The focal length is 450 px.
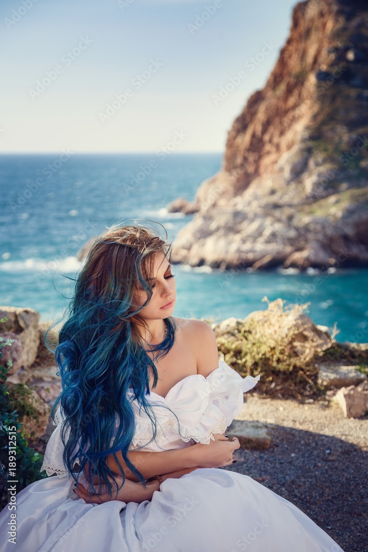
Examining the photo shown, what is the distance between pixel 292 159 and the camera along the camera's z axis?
108 ft

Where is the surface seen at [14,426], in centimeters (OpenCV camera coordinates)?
(-95, 85, 255)

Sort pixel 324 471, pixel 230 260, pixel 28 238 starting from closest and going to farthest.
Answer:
pixel 324 471 → pixel 230 260 → pixel 28 238

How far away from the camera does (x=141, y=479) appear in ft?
6.10

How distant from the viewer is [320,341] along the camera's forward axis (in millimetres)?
5176

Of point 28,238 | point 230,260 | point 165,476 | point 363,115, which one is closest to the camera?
point 165,476

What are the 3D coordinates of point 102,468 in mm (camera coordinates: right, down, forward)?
(-335, 788, 1856)

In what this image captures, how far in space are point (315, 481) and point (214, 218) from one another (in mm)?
26735

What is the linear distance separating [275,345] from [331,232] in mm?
23209

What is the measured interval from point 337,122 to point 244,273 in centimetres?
1463

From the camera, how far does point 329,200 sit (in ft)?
95.0

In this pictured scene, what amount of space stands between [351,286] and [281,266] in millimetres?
4177

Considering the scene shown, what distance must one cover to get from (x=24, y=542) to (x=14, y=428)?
3.01 feet

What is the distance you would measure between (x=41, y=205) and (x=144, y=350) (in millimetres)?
63337

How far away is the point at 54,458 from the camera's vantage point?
6.75 feet

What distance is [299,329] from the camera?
16.7 ft

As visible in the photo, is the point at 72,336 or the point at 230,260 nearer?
the point at 72,336

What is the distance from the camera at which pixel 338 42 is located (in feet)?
123

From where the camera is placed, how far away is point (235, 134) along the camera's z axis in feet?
147

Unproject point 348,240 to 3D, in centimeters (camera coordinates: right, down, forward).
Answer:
(981, -212, 2703)

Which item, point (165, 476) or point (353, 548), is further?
point (353, 548)

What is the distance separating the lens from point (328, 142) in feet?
106
